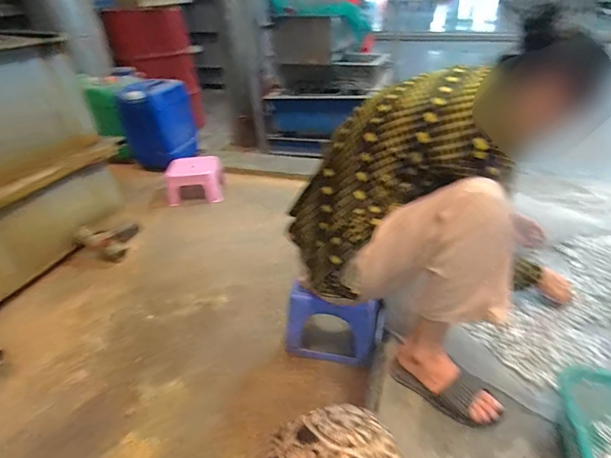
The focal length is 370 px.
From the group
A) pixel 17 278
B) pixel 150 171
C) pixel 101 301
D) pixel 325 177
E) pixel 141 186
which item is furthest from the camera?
pixel 150 171

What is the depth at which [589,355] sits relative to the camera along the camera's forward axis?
801 millimetres

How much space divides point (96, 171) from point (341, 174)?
1107mm

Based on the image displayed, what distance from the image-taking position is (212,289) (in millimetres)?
1316

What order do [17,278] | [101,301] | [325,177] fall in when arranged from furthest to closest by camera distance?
[17,278]
[101,301]
[325,177]

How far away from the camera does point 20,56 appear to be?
1.129m

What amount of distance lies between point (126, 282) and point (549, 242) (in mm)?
1413

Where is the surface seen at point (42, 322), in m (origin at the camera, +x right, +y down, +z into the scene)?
(-0.793, 0.283, 1.195)

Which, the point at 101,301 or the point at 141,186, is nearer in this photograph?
the point at 101,301

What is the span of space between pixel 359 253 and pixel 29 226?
4.433 feet

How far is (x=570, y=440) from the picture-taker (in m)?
0.637

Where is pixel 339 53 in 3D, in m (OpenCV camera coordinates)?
(0.201, -1.000, 2.120)

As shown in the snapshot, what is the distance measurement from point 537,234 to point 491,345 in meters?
0.391

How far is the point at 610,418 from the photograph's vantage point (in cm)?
67.1

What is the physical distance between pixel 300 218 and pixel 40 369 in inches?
33.19

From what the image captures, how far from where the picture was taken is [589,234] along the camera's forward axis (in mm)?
1156

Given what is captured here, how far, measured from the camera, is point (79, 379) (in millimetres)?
1035

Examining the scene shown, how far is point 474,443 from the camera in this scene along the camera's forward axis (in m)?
0.672

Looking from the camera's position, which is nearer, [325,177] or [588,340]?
[325,177]

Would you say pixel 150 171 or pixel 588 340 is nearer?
pixel 588 340

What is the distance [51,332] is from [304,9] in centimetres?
186.7

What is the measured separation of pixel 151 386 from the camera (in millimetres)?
1005

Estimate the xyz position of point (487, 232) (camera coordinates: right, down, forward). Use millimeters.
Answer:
(290, 5, 573)
